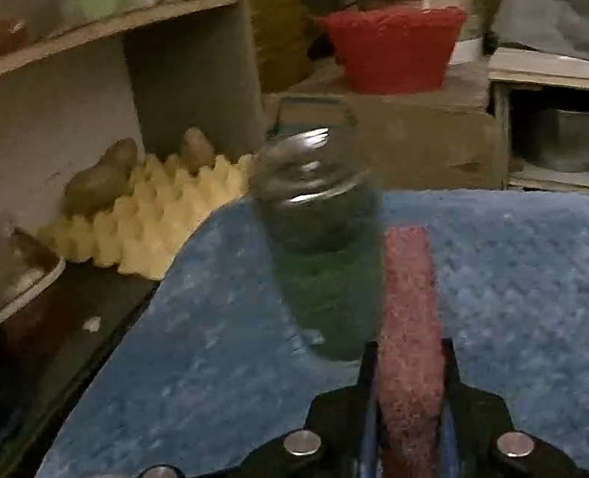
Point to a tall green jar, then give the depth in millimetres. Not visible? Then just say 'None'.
(325,259), 189 mm
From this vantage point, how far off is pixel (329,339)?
approximately 227 mm
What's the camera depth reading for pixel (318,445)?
approximately 72 mm
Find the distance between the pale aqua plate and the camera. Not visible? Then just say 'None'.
None
